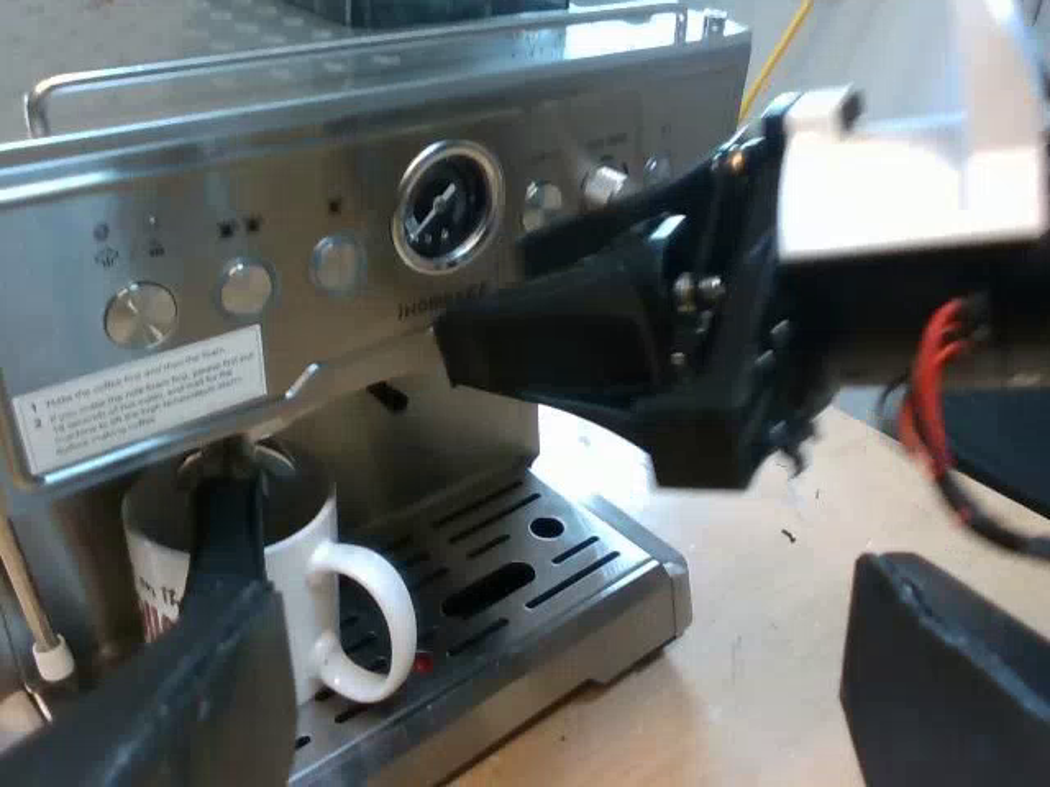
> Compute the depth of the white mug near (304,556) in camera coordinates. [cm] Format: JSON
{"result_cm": 38.3}
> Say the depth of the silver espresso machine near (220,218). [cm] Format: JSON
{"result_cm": 26.7}
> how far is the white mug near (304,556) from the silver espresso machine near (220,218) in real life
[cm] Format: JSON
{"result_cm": 15.8}
